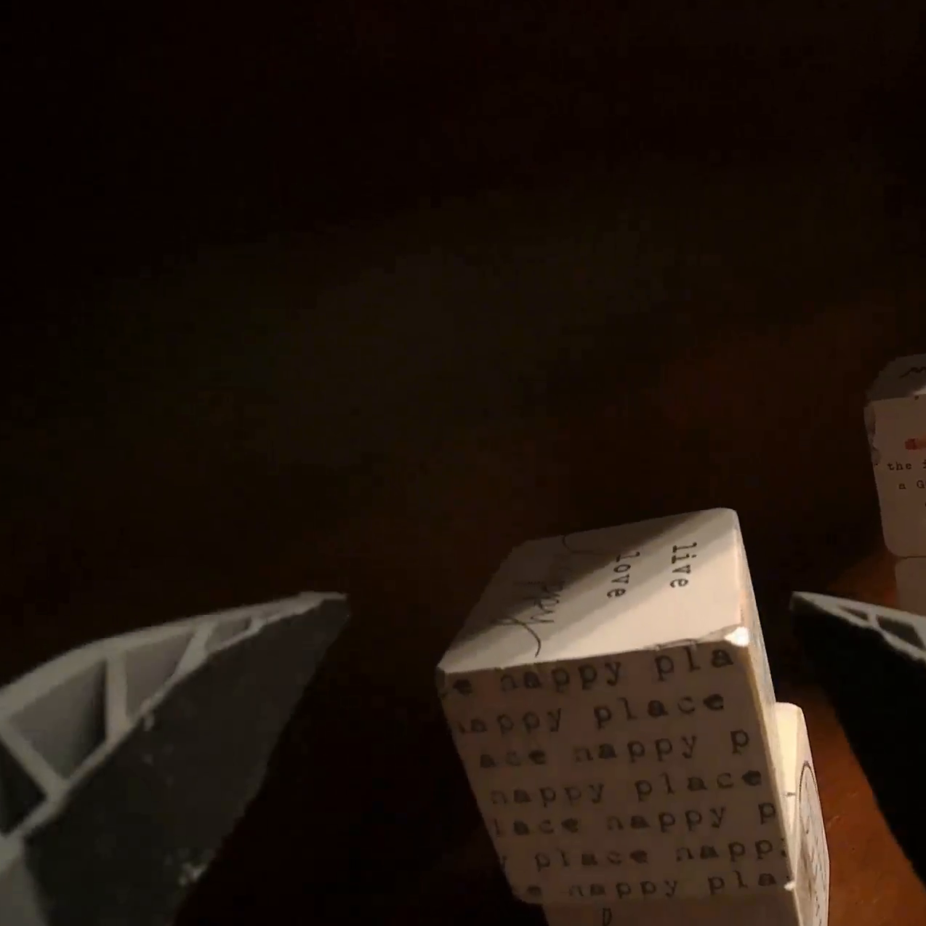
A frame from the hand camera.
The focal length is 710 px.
Width of the cube at (x=605, y=679) please. I need it in inches. Tell me briefly.
Around 3.1 inches across.
I want to know how far the cube at (x=605, y=679) is from the camera. I need it in inches. Answer in a sentence.
It's roughly 6.2 inches from the lens.
